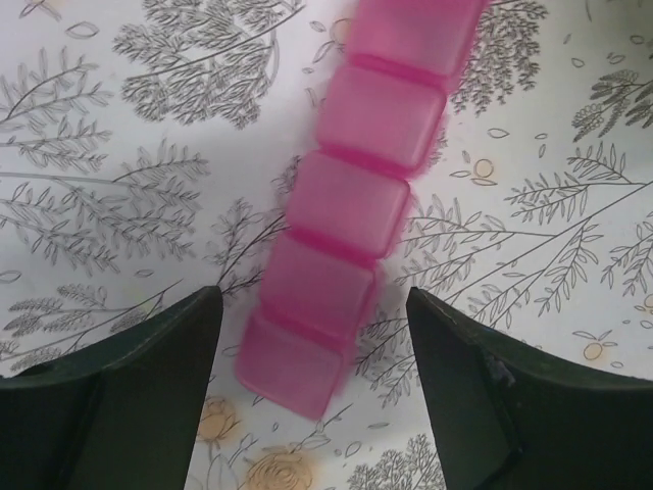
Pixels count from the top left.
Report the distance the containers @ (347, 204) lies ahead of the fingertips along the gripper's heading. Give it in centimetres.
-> 1.4cm
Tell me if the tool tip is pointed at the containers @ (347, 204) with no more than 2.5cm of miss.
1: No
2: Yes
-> 1
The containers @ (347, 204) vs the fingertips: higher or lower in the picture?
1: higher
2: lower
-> 1
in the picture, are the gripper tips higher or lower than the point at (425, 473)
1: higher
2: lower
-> 1
